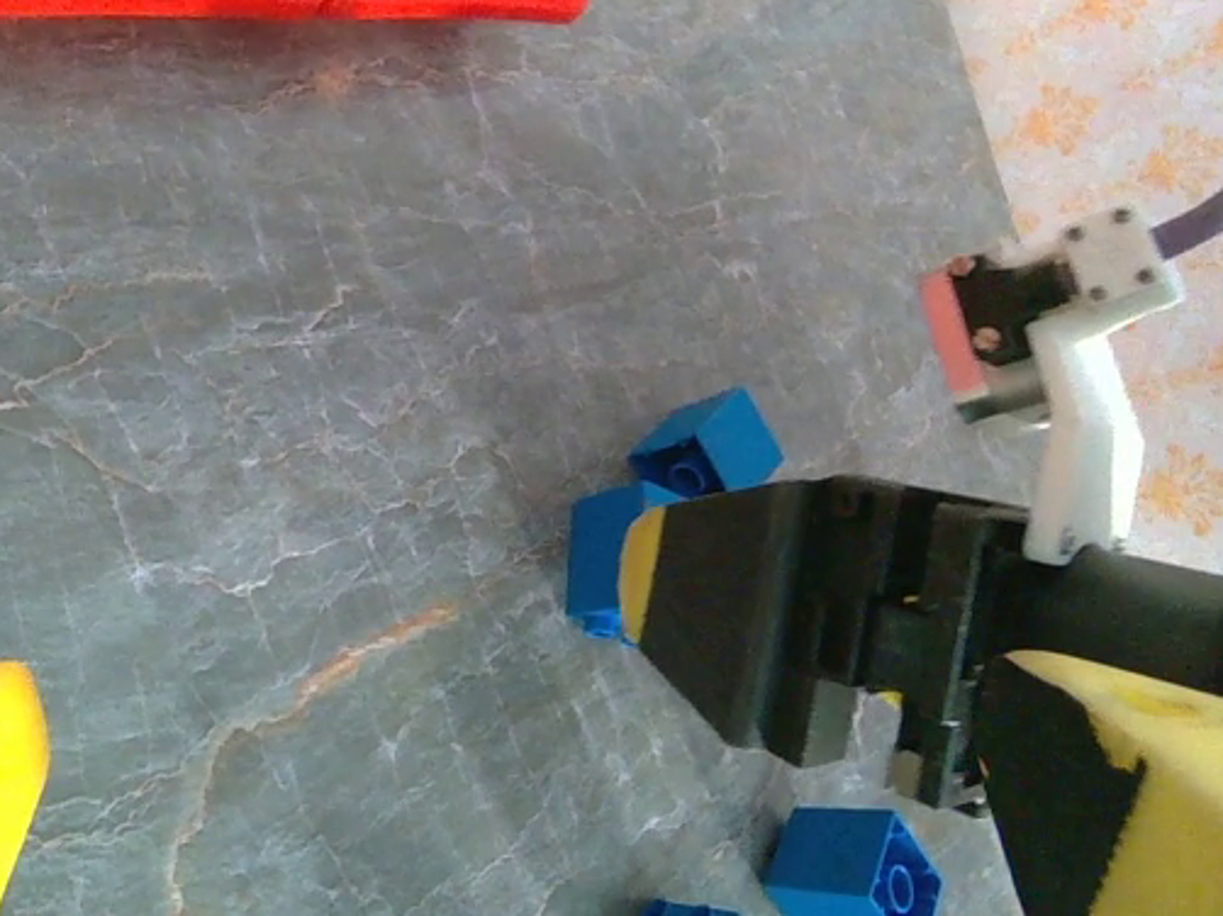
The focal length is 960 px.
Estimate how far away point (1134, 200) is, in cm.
66.2
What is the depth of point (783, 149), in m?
0.488
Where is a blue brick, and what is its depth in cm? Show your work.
Position in the image: (849, 873)
Edge pixels: (768, 872), (936, 872)
Span in pixels = 936 - 768 = 168 px
Real span ≈ 5.2 cm
Distance from the camera = focal length · real span / span in pixels = 960 · 5.2 / 168 = 29.7 cm
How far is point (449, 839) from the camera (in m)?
0.249
